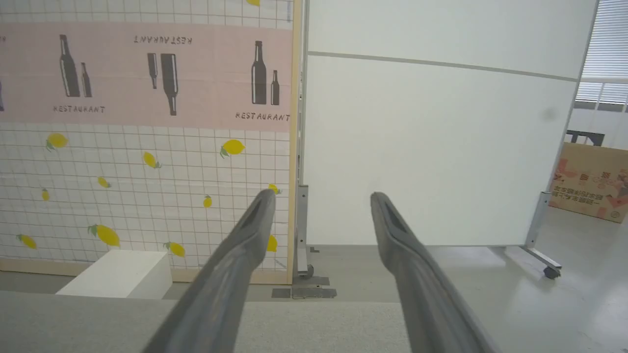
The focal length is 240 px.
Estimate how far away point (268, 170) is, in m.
0.848
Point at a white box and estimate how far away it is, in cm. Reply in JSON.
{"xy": [118, 274], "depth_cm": 78.4}
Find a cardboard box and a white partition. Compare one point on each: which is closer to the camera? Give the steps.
Cardboard box: at (590, 181), depth ≈ 159.3 cm
White partition: at (431, 147), depth ≈ 103.2 cm
Depths: 103.2 < 159.3
Answer: white partition
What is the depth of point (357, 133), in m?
1.003
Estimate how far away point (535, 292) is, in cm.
96.8
